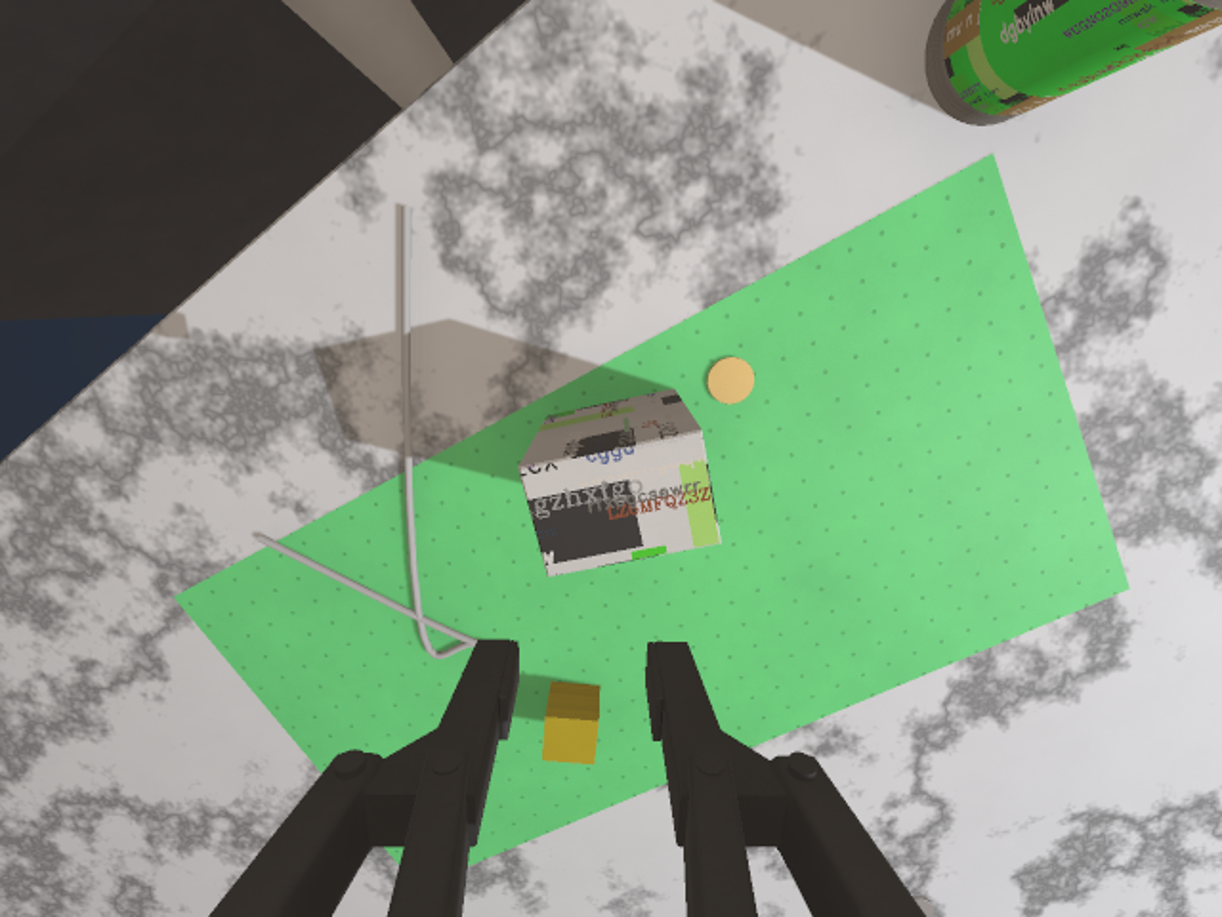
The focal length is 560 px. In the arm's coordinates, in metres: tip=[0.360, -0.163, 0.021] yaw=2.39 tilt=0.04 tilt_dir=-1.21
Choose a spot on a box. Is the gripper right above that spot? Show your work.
Box: pixel (619, 484)
Spot straight below the gripper: (594, 519)
Gap right in the image: about 0.009 m
Gap up in the image: about 0.014 m
Image right, in the arm's axes = (cos(yaw), sin(yaw)) = (cos(2.39), sin(2.39)) = (-0.731, 0.683)
Image up, in the arm's axes = (-sin(yaw), cos(yaw)) = (-0.683, -0.731)
Move = gap right * image right + gap up * image up = 0.009 * (-0.731, 0.683) + 0.014 * (-0.683, -0.731) = (-0.016, -0.004) m
New position = tip + move = (0.360, -0.163) + (-0.016, -0.004) = (0.344, -0.167) m
Length of the move = sqrt((-0.016)^2 + (-0.004)^2) = 0.016 m
Lined up (within 0.02 m)? 0.016 < 0.02, so yes
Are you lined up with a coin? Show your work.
Coin: pixel (730, 381)
Spot straight below the gripper: (594, 519)
Gap right in the image: about 0.065 m
Gap up in the image: about 0.040 m
Image right, in the arm's axes = (cos(yaw), sin(yaw)) = (cos(2.39), sin(2.39)) = (-0.731, 0.683)
Image up, in the arm's axes = (-sin(yaw), cos(yaw)) = (-0.683, -0.731)
Move = gap right * image right + gap up * image up = 0.065 * (-0.731, 0.683) + 0.040 * (-0.683, -0.731) = (-0.075, 0.015) m
New position = tip + move = (0.360, -0.163) + (-0.075, 0.015) = (0.285, -0.148) m
Length of the move = sqrt((-0.075)^2 + 0.015^2) = 0.076 m
Lined up (within 0.02 m)? 0.076 >= 0.02, so no
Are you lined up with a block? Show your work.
Block: pixel (571, 723)
Spot straight below the gripper: (594, 519)
Gap right in the image: about -0.011 m
Gap up in the image: about -0.149 m
Image right, in the arm's axes = (cos(yaw), sin(yaw)) = (cos(2.39), sin(2.39)) = (-0.731, 0.683)
Image up, in the arm's axes = (-sin(yaw), cos(yaw)) = (-0.683, -0.731)
Move = gap right * image right + gap up * image up = -0.011 * (-0.731, 0.683) + (-0.149) * (-0.683, -0.731) = (0.110, 0.101) m
New position = tip + move = (0.360, -0.163) + (0.110, 0.101) = (0.470, -0.062) m
Length of the move = sqrt(0.110^2 + 0.101^2) = 0.149 m
Lined up (within 0.02 m)? 0.149 >= 0.02, so no
